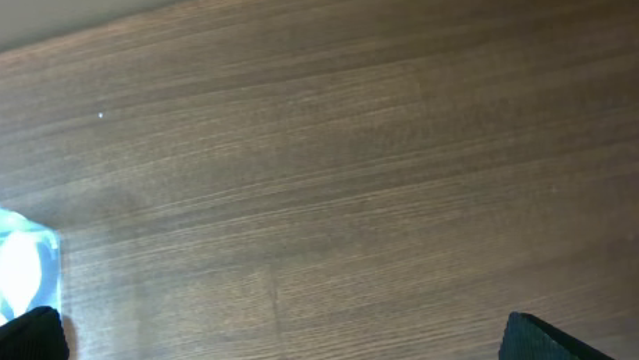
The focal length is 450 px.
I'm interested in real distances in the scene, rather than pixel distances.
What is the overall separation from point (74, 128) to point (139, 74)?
83 mm

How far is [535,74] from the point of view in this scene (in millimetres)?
418

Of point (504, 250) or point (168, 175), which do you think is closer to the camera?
point (504, 250)

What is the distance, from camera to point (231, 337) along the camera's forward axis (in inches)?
14.31

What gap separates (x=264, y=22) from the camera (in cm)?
44.4

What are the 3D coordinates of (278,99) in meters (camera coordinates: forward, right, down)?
(0.420, -0.039, -0.076)

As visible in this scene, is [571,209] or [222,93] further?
[222,93]

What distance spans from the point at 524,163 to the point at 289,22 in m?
0.252

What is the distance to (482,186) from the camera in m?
0.391

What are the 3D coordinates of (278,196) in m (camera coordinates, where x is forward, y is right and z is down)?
(0.394, -0.037, 0.014)

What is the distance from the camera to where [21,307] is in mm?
362

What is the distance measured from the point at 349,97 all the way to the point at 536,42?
18.0cm

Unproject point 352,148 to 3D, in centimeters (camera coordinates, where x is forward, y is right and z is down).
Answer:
(40.4, 2.8, -2.9)

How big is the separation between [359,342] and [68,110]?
0.346 metres

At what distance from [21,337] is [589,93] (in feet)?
1.491

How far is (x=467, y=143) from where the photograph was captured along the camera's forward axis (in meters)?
0.402

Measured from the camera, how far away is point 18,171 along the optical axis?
408mm

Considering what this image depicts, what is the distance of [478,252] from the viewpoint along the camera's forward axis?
0.376m

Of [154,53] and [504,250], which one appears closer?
[504,250]

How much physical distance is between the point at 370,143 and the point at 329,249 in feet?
0.329

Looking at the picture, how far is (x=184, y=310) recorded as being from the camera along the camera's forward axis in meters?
0.370
